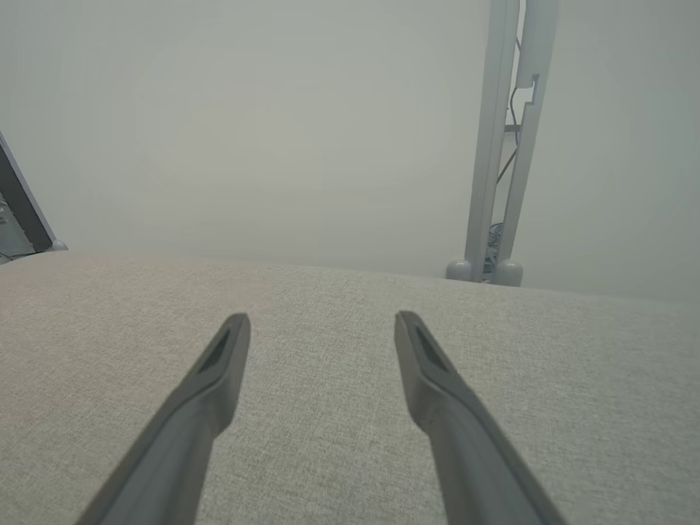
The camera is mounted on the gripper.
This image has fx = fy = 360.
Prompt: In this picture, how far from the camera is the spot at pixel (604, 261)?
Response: 56.1 cm.

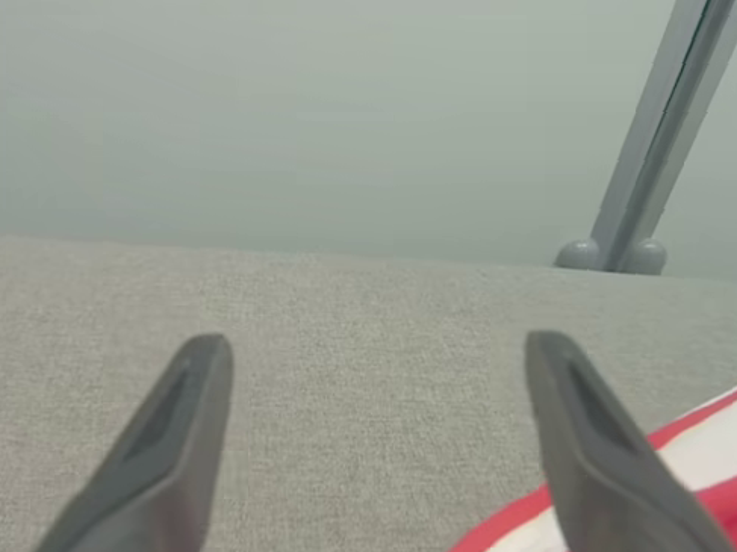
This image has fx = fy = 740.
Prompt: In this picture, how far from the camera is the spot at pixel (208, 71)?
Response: 55.8 cm.

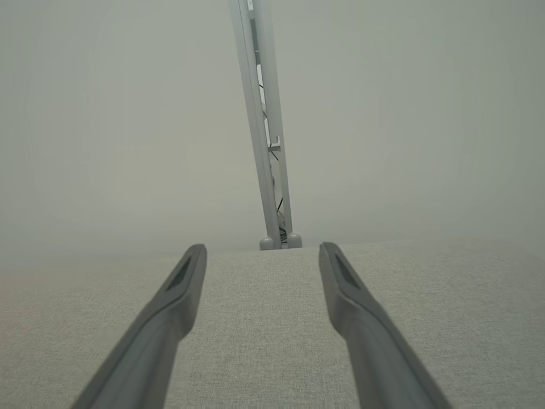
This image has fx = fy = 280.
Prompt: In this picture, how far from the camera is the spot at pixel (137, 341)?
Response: 6.2 cm.

